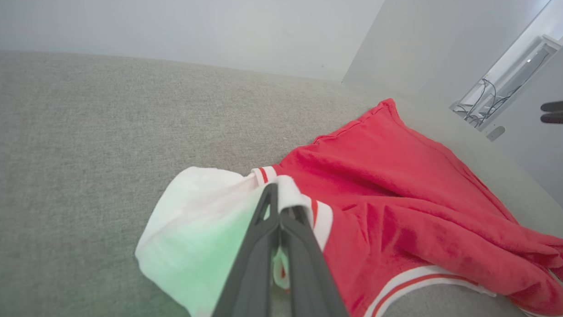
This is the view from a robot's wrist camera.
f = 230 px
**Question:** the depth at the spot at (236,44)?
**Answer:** It's 0.487 m away.

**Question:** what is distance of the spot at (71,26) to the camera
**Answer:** The camera is 0.345 m from the spot at (71,26).

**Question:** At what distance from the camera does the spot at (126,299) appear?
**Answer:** I'd estimate 0.113 m.

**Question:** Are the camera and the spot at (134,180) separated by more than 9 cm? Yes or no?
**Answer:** yes

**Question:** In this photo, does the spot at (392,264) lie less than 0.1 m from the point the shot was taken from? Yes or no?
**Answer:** no

